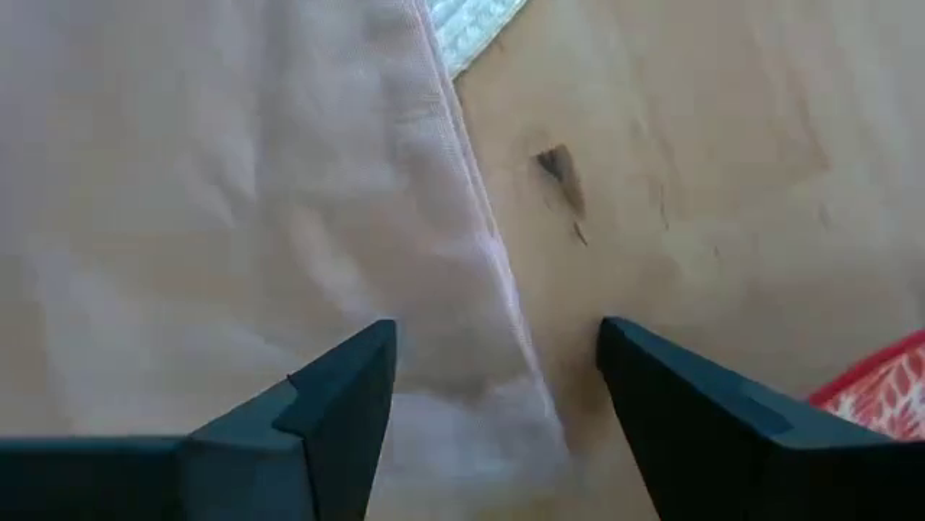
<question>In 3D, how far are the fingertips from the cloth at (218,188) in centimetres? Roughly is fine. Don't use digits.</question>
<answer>Eight centimetres</answer>
